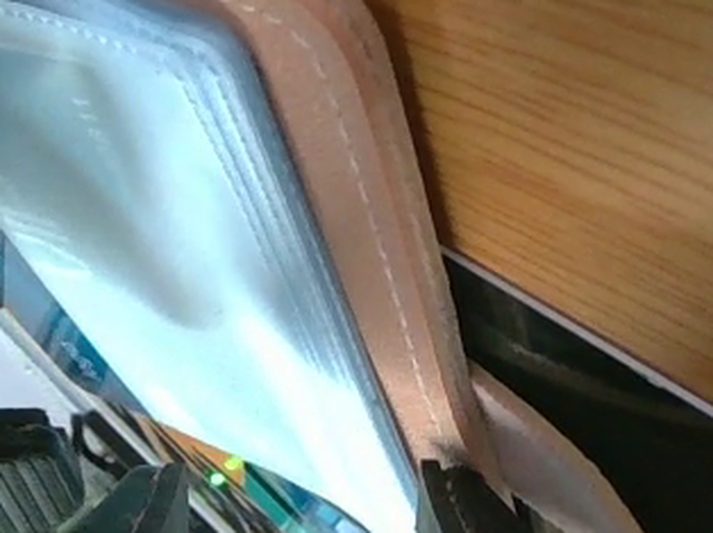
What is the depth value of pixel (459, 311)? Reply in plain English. In this image, the depth of pixel (459, 311) is roughly 0.079 metres.
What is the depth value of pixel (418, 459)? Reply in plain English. In this image, the depth of pixel (418, 459) is roughly 0.095 metres.
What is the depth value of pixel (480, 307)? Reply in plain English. In this image, the depth of pixel (480, 307) is roughly 0.077 metres.
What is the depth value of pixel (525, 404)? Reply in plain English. In this image, the depth of pixel (525, 404) is roughly 0.081 metres.
